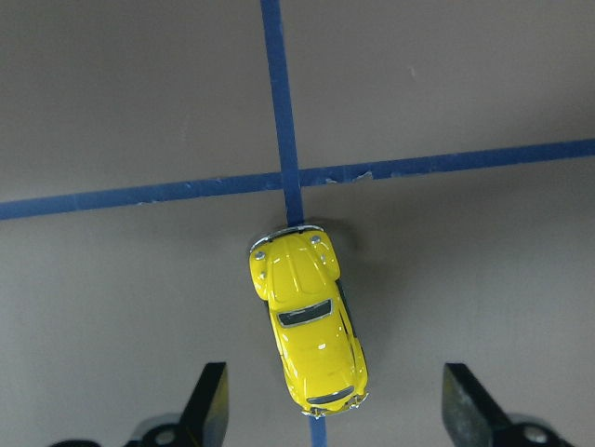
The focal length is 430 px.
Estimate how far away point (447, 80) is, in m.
0.23
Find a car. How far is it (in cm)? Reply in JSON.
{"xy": [294, 264], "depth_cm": 21.2}
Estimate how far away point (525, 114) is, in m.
0.24
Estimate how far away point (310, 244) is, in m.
0.21
